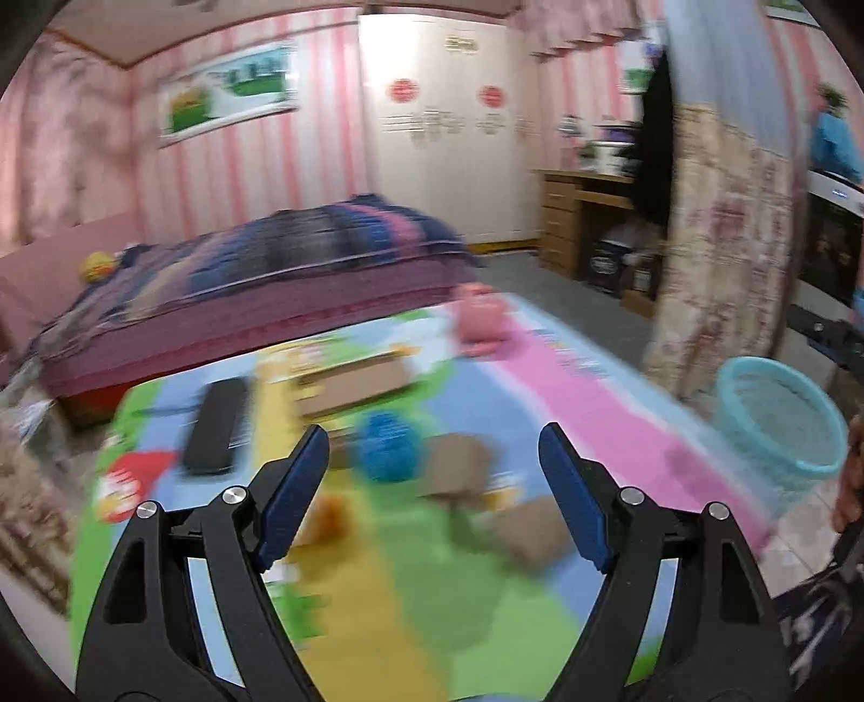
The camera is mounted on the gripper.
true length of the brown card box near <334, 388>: 5.7 inches
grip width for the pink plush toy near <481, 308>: 2.8 inches
